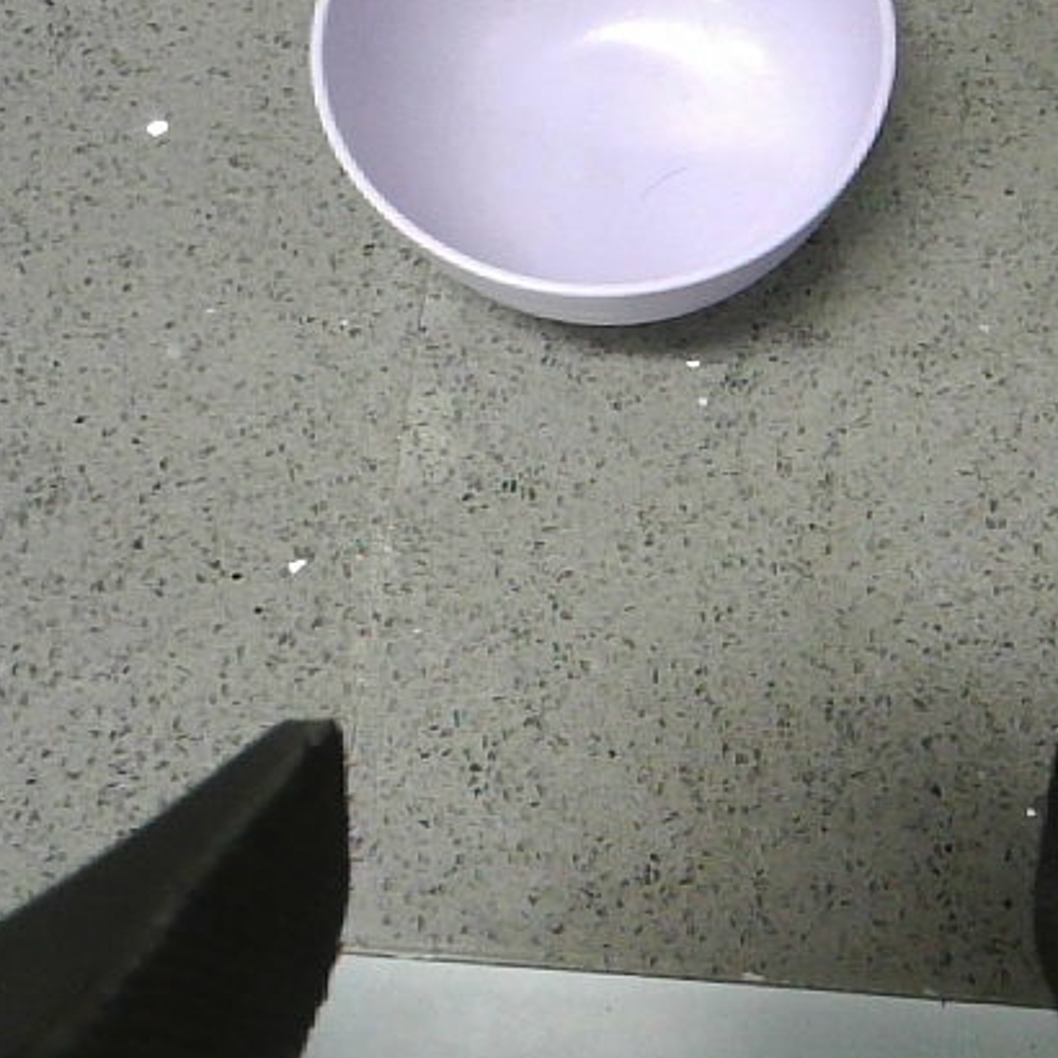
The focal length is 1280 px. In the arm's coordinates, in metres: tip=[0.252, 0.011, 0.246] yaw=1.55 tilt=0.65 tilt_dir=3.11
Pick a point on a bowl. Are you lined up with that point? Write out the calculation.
Bowl: pixel (607, 101)
Going straight down, the gripper lands at: (678, 843)
Gap right in the image ≈ -0.023 m
Gap up in the image ≈ 0.193 m
Image right, in the arm's axes = (cos(yaw), sin(yaw)) = (cos(1.55), sin(1.55)) = (0.021, 1.000)
Image up, in the arm's axes = (-sin(yaw), cos(yaw)) = (-1.000, 0.021)
Move = gap right · image right + gap up · image up = -0.023 · (0.021, 1.000) + 0.193 · (-1.000, 0.021) = (-0.193, -0.019) m
New position = tip + move = (0.252, 0.011) + (-0.193, -0.019) = (0.059, -0.008) m
Distance to move = √((-0.193)² + (-0.019)²) = 0.194 m
Lined up (within 0.02 m)? 0.194 ≥ 0.02, so no
